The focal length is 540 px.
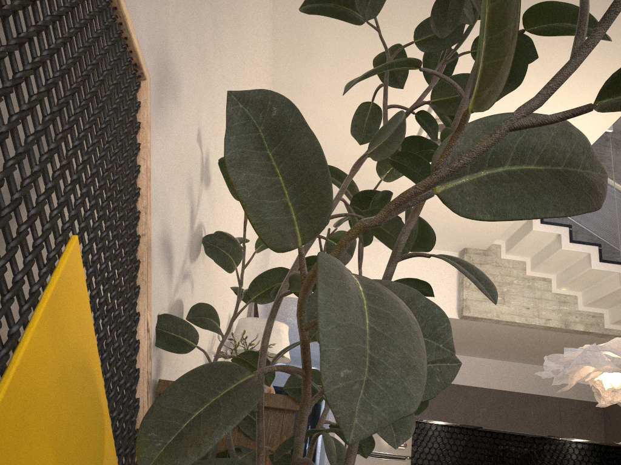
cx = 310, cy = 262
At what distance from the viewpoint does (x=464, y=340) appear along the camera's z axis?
7.06m

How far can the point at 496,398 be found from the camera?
739cm

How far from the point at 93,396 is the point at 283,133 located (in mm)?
326

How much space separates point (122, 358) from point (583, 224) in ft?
18.6

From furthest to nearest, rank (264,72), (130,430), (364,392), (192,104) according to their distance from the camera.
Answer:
(264,72) > (192,104) > (130,430) > (364,392)

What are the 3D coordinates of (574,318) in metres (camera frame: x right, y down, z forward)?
(2.97, 0.63, 6.04)

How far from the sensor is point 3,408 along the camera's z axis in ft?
1.16

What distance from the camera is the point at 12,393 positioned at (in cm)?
37

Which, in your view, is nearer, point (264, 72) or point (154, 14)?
point (154, 14)

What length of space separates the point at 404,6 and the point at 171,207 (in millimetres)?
2321

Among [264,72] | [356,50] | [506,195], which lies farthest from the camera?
[356,50]

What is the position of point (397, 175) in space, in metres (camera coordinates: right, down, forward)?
(0.26, -0.25, 1.57)

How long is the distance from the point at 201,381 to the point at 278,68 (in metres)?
3.49

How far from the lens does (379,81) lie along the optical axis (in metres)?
3.77

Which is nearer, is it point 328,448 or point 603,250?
point 328,448

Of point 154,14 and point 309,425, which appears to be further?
point 309,425

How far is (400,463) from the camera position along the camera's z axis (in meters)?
6.69

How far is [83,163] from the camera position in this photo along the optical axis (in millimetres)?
575

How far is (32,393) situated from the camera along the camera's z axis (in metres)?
0.40

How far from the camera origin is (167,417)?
60cm

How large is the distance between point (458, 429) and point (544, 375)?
4.14 m

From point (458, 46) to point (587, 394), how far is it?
778 cm

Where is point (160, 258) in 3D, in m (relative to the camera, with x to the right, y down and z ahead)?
(-0.41, -0.01, 1.45)
